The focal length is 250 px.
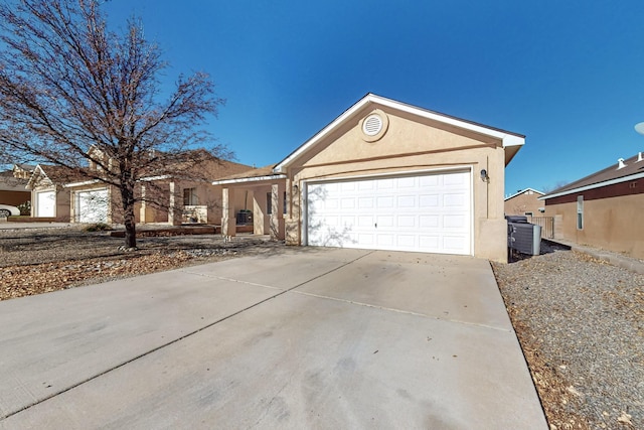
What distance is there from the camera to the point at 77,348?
8.38 ft

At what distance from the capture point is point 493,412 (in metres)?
1.76

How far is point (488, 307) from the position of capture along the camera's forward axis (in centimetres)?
361

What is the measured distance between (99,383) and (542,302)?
18.1 feet

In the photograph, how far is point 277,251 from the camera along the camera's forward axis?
874 centimetres

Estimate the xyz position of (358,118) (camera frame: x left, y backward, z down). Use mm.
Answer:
(-1253, -8680, -3296)

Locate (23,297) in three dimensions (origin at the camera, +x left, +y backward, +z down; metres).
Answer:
(4.72, -4.03, 1.31)

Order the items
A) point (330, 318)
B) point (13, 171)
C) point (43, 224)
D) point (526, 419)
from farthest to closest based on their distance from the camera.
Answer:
1. point (43, 224)
2. point (13, 171)
3. point (330, 318)
4. point (526, 419)

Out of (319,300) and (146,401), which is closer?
(146,401)

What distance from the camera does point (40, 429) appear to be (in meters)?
1.59

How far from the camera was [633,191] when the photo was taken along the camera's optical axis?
957 cm

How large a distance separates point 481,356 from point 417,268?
3.59 meters

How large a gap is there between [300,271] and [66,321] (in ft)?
12.2

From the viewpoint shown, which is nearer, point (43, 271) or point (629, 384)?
point (629, 384)

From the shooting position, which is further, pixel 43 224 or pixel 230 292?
pixel 43 224

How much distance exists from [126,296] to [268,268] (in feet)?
8.97

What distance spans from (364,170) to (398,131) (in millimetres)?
1606

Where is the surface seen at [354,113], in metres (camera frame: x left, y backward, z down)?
(-1.10, -8.53, -3.41)

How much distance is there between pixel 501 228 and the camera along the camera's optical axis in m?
6.66

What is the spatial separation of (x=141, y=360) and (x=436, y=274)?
5.09 metres

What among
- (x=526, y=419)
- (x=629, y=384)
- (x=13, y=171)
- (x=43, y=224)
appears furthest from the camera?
(x=43, y=224)

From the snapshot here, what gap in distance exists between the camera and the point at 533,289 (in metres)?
4.56

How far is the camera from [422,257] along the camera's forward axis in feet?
23.5
